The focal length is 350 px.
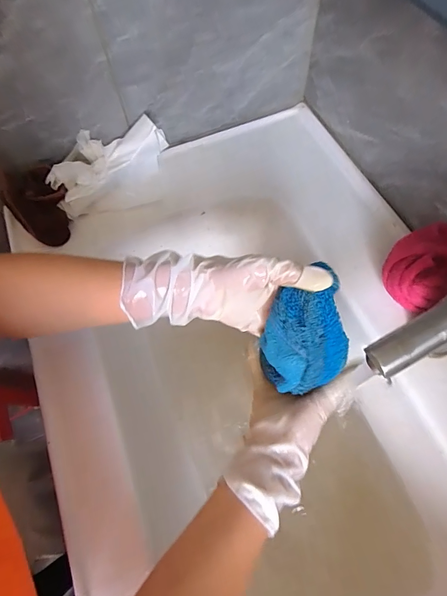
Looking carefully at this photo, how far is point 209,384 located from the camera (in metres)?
0.495

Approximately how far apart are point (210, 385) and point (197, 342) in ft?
0.212

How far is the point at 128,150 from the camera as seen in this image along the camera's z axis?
1.512 ft

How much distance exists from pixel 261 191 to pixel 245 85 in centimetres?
15.0

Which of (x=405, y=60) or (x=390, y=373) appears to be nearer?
(x=390, y=373)

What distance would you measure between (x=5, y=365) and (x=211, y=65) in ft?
2.673

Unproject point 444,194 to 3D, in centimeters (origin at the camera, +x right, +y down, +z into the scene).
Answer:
(23.8, -11.2, 37.8)

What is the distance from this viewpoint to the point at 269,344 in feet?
1.043

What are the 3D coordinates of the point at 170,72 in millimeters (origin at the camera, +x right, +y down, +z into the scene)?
(-66, -283, 439)

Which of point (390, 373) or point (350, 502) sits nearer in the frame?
point (390, 373)

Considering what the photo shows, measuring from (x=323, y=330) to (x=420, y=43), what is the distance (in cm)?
30.3

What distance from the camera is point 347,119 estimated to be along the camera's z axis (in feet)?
1.578

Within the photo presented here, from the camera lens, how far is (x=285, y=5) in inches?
16.86

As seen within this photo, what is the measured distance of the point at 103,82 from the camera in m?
0.422

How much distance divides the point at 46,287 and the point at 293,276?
209 millimetres

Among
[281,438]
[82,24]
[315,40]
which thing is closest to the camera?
[281,438]

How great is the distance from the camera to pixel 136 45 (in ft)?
1.315

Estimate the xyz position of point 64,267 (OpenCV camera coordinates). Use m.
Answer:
(-0.137, -0.026, 0.301)

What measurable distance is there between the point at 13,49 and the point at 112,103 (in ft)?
0.371

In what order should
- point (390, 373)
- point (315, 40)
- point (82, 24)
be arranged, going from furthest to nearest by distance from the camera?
point (315, 40) → point (82, 24) → point (390, 373)

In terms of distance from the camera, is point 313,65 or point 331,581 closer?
point 331,581

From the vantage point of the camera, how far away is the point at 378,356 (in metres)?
0.280

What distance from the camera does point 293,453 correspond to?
0.320 metres
